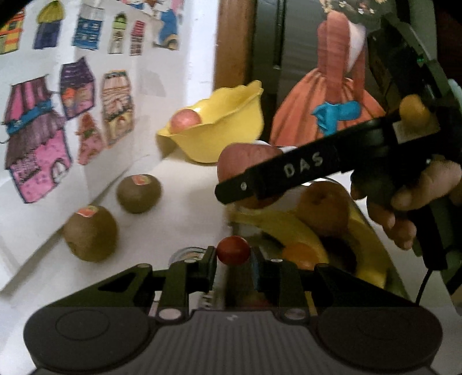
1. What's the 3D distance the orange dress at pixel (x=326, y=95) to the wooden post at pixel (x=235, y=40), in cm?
~46.9 centimeters
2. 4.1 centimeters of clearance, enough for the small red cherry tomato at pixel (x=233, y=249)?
Yes
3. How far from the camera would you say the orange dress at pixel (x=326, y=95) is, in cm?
~72.2 centimeters
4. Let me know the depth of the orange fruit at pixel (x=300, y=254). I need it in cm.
~15.3 centimeters
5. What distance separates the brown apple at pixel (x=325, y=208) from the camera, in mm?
~205 millimeters
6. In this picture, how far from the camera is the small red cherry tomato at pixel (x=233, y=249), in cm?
~12.6 centimeters
